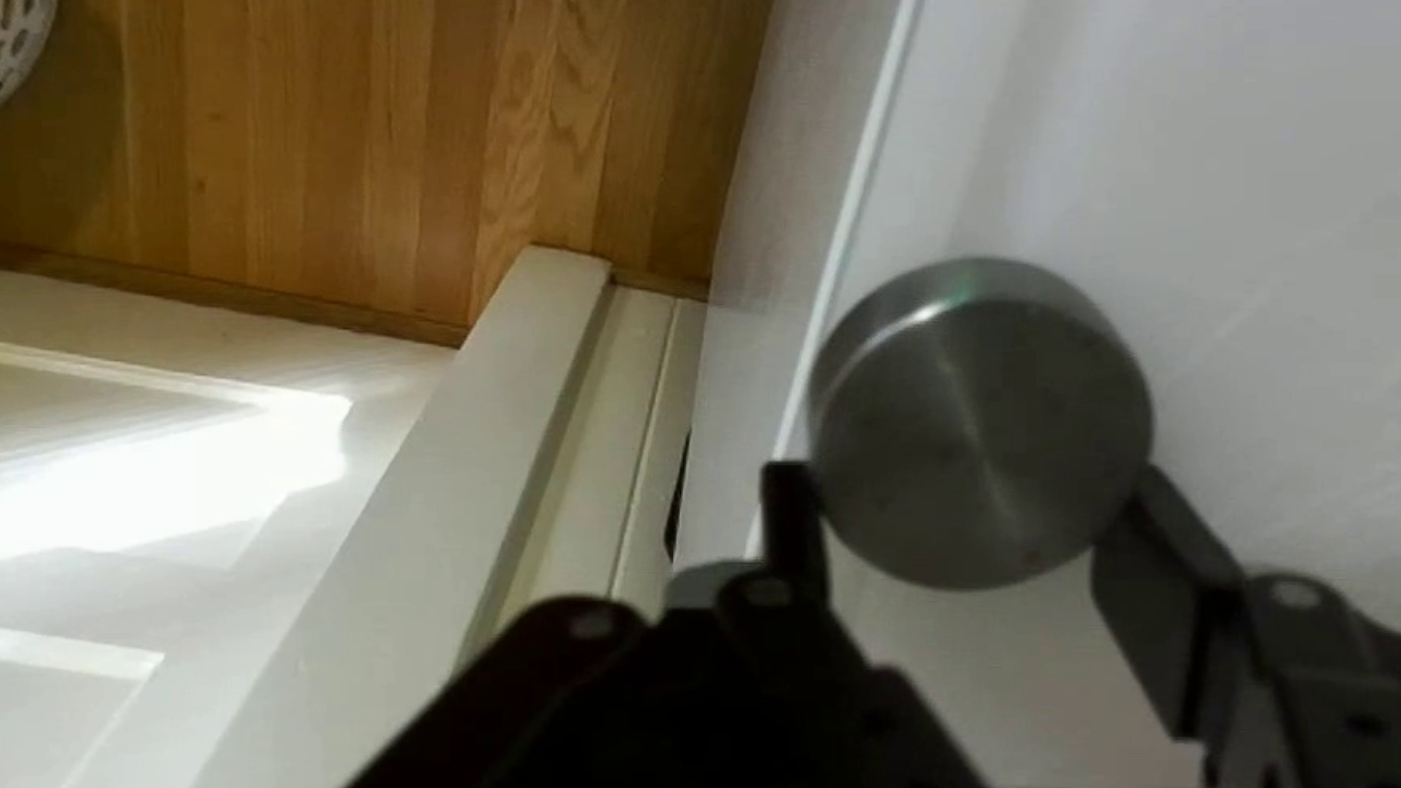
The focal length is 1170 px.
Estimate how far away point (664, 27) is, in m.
1.069
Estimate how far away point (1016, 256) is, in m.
0.154
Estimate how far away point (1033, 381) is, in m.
0.147
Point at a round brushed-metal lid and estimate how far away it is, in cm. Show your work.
Position in the image: (977, 411)
Edge pixels: (812, 470), (1141, 375)
Span in pixels = √((1141 − 812)² + (470 − 375)²) = 342 px
Actual span ≈ 4.3 cm
Distance = focal length × actual span / span in pixels = 1170 × 4.3 / 342 = 14.7 cm
